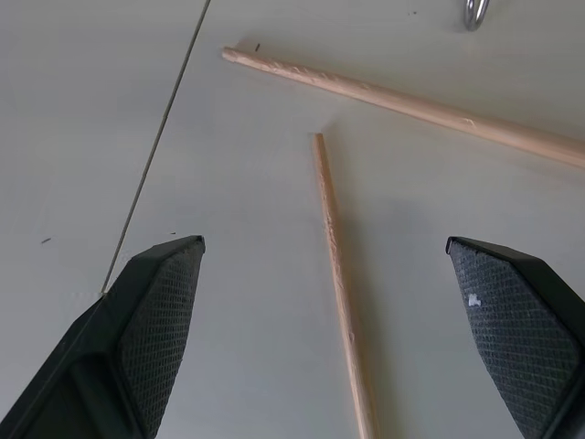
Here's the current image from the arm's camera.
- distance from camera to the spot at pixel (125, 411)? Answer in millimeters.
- 61 mm
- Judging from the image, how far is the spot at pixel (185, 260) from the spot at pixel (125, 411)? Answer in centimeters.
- 3.5 cm
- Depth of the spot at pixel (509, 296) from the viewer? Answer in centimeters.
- 7.4 cm
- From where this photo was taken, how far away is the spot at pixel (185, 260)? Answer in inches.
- 3.4 in
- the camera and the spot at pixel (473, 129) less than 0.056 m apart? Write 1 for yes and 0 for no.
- 0
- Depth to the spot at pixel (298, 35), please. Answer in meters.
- 0.143 m
